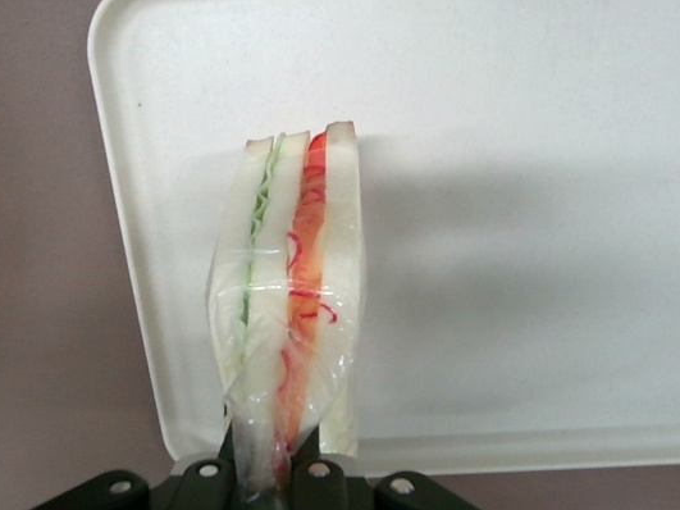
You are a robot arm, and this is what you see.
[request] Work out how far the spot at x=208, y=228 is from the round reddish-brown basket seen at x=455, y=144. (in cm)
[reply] can't see any round reddish-brown basket
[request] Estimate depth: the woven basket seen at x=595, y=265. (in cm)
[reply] not in this picture
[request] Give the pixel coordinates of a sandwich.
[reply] x=291, y=329
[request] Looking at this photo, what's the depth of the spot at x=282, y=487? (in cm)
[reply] 12.4
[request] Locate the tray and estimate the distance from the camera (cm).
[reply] x=518, y=213, 25.5 cm
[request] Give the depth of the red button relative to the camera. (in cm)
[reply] no red button visible
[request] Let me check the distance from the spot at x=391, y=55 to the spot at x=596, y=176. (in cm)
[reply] 11.7
